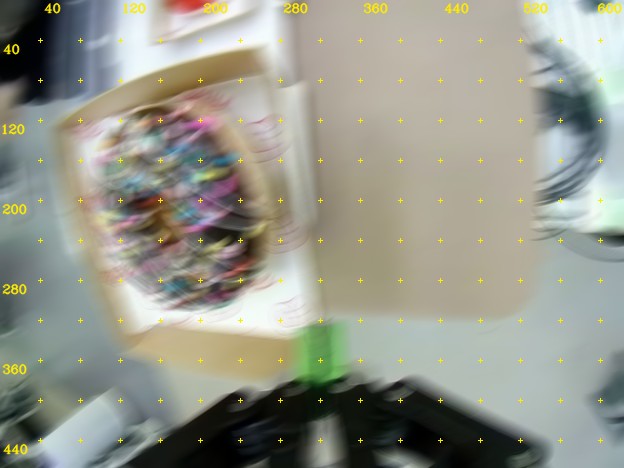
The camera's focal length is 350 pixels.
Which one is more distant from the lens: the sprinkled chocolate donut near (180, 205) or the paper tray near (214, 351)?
The paper tray is farther.
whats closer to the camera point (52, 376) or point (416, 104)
Point (416, 104) is in front.
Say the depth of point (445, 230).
Roughly 0.356 m.
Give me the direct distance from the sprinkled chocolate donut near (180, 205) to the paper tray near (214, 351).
Just about 0.095 m.
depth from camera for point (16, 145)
Maybe 2.194 m.
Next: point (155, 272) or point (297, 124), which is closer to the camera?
Point (155, 272) sits closer.
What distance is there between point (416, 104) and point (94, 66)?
It's about 0.450 m.
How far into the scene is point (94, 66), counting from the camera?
About 0.407 m.
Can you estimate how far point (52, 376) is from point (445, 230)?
Just about 4.307 m.
